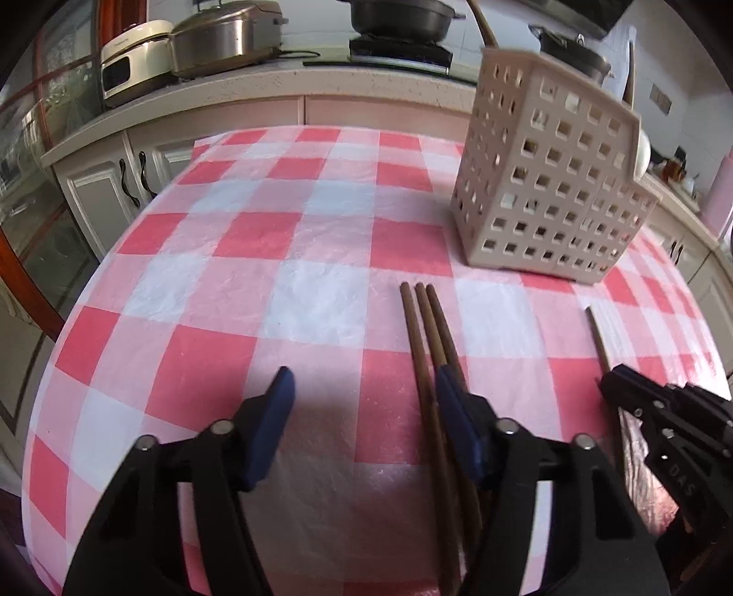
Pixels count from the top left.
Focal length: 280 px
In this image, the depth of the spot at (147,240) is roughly 7.5 in.
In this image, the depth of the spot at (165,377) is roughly 4.8 in.
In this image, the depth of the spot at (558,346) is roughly 6.0 in.
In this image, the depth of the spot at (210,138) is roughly 14.1 in.
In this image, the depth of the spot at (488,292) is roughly 7.0 in.
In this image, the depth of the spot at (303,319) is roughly 6.0 in.
